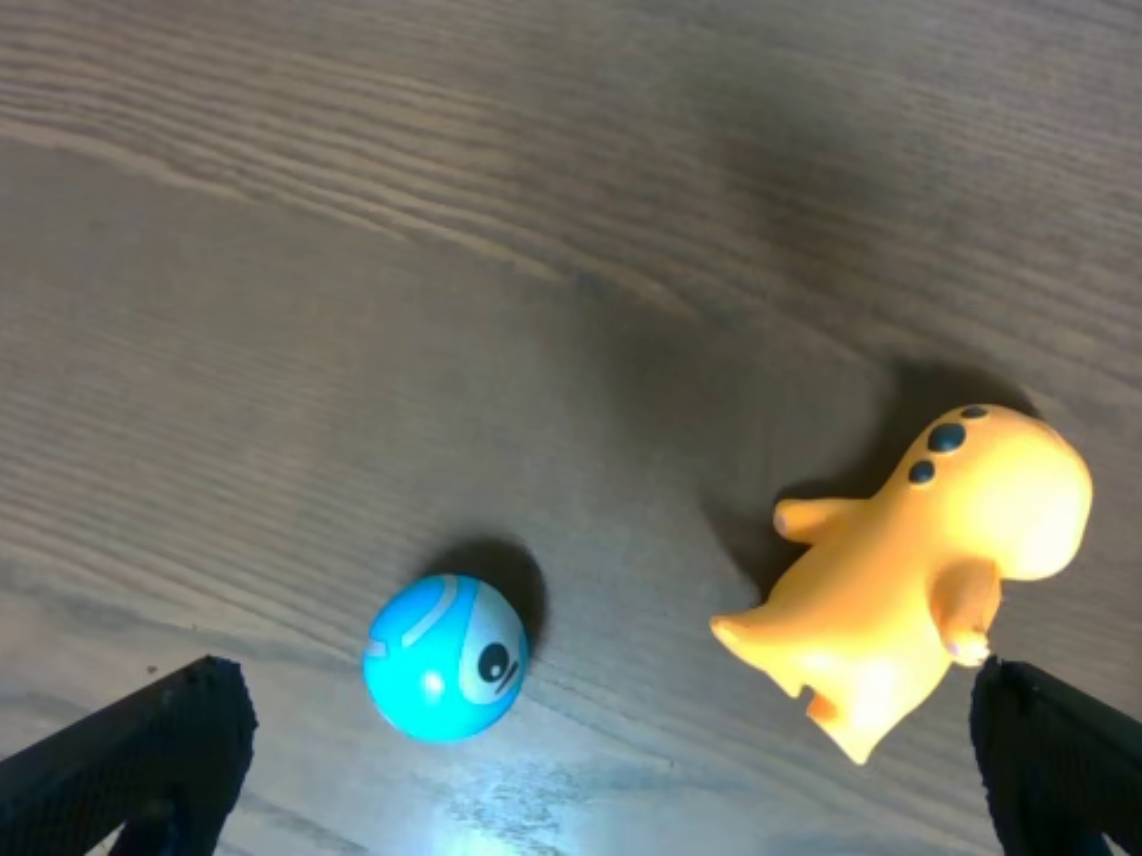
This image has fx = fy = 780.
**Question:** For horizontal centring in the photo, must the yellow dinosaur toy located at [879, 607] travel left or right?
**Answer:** Left

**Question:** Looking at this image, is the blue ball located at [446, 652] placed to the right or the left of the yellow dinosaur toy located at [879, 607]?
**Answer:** Left

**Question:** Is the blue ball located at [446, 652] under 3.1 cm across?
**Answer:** Nope

